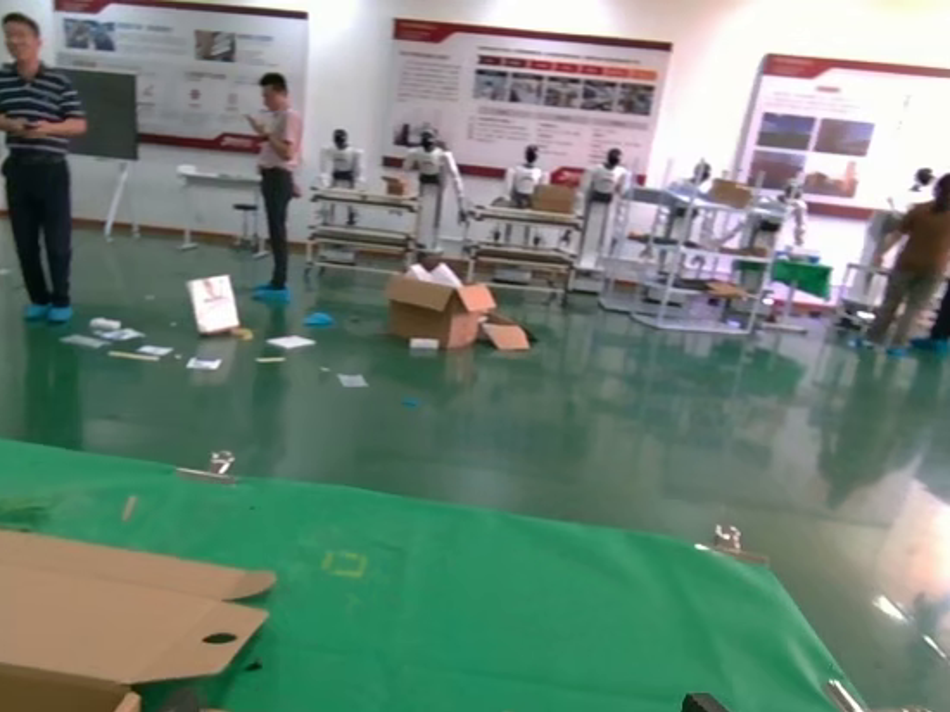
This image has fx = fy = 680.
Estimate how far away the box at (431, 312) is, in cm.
445.0
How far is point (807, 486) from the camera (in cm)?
273.3
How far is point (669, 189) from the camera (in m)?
5.012
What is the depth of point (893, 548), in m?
2.281
